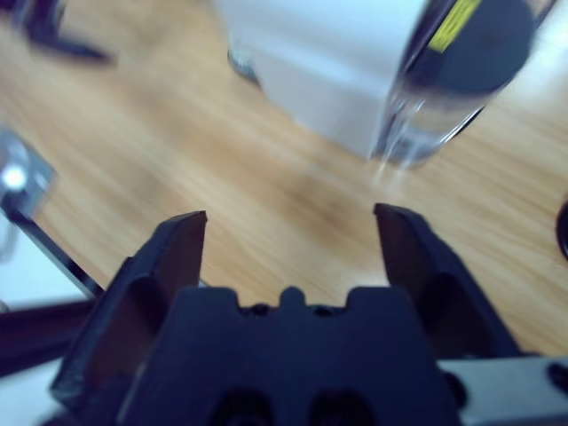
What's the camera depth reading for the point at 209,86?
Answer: 0.419 m
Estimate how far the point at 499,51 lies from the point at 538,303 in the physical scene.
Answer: 0.286 m
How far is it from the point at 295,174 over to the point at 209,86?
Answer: 0.205 m
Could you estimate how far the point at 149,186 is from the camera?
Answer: 0.421 m
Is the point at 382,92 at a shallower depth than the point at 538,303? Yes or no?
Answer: yes
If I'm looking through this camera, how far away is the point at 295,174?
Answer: 0.378 m
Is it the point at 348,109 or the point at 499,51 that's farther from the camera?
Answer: the point at 348,109
